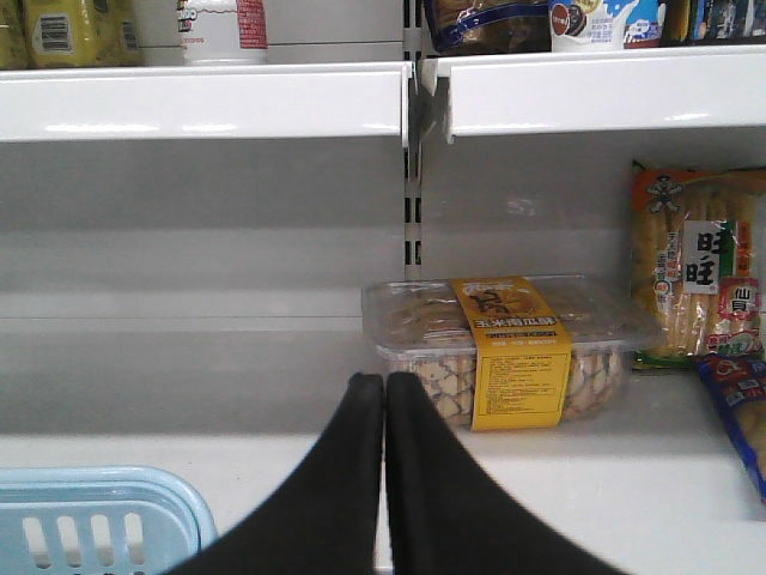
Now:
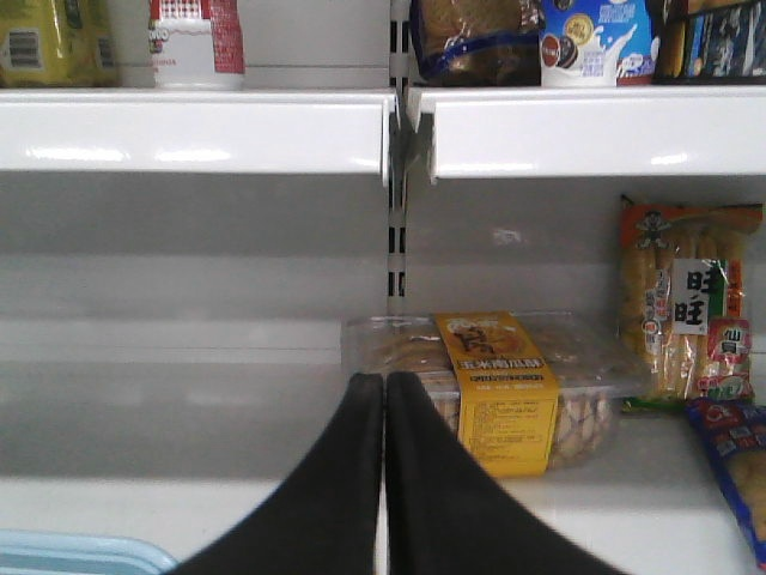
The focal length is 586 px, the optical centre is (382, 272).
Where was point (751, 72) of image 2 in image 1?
[751, 33]
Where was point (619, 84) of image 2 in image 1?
[627, 48]
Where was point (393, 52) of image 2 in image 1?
[406, 27]
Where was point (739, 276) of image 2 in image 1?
[748, 236]
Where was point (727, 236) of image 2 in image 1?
[737, 198]
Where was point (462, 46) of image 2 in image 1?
[474, 18]
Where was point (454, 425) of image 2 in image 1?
[470, 380]
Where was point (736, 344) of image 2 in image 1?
[746, 302]
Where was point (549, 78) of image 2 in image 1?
[559, 45]
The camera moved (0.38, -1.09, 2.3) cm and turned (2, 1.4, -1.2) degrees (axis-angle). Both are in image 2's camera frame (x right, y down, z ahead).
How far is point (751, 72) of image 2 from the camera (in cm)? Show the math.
Same point in image 1: (751, 33)
Lens distortion: small
Corrected for the turn = (751, 33) rotated by (-2, -1.4, 1.2) degrees = (731, 67)
Shift in x = 731 - 751 = -20 px
Pixels from centre = 731 - 382 = 349 px
Depth = (focal length × move right - pixels from centre × move ahead) / shift = (586 × 0.38 - 349 × 2.3) / (-20) = (222.68 - 802.7) / (-20) = -580.02 / (-20) = 29.0 cm
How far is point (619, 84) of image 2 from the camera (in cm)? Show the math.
Same point in image 1: (627, 48)
Lens distortion: small
Corrected for the turn = (627, 48) rotated by (-2, -1.4, 1.2) degrees = (612, 78)
Shift in x = 612 - 619 = -7 px, too small to triangulate
Depth ≈ 34.6 cm
